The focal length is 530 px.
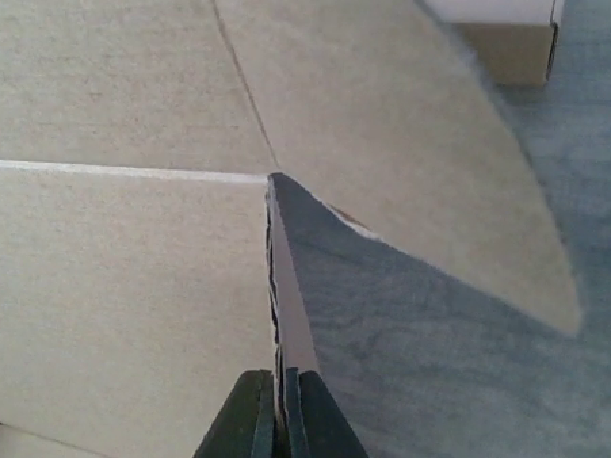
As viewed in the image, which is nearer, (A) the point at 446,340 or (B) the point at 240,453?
(B) the point at 240,453

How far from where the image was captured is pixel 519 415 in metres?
0.286

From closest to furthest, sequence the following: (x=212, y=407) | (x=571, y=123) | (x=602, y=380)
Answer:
(x=212, y=407)
(x=602, y=380)
(x=571, y=123)

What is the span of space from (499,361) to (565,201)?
0.112 m

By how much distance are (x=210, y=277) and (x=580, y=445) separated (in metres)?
0.246

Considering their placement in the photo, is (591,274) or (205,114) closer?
(205,114)

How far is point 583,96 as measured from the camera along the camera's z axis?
37.2cm

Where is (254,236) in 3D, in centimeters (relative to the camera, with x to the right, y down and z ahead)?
(-1.0, 0.1, 9.8)

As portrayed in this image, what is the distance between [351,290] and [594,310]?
0.136 m

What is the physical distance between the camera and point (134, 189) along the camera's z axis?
0.312 feet

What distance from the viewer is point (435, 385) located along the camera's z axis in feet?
0.990

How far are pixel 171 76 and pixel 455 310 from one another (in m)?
0.276

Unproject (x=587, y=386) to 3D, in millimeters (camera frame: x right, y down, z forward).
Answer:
(146, 82, 286)

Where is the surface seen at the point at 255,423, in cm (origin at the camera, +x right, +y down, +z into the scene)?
(-0.7, 2.7, 7.4)

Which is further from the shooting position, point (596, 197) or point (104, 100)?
point (596, 197)

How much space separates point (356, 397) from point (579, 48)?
11.73 inches

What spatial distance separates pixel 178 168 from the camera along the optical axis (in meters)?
0.090

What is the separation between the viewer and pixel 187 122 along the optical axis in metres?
0.082

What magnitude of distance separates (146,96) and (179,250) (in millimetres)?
37

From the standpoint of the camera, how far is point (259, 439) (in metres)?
0.071

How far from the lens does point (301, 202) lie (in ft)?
1.248

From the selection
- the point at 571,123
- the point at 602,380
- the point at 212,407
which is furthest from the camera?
the point at 571,123

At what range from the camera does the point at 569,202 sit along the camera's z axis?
0.337m
